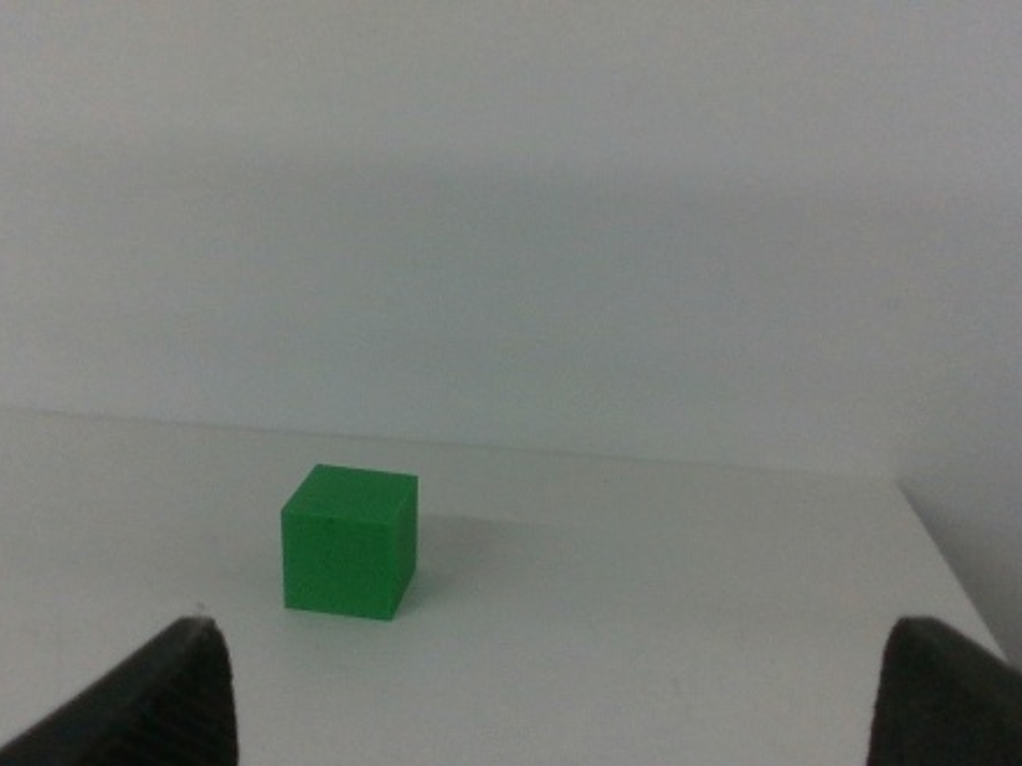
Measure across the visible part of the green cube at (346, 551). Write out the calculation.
True size ≈ 6.9 cm
Opposite edges: (340, 614), (356, 468)
Apparent size = sqrt((356 - 340)^2 + (614 - 468)^2) = 147 px
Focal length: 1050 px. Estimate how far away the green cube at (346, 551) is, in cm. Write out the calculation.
Depth = focal length * true size / apparent size = 1050 * 6.9 / 147 = 49.3 cm
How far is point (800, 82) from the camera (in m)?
0.569
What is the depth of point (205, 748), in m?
0.106
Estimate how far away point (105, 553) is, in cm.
51.7
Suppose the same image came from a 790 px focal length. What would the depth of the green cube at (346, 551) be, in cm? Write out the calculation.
Depth = focal length * true size / apparent size = 790 * 6.9 / 147 = 37.1 cm
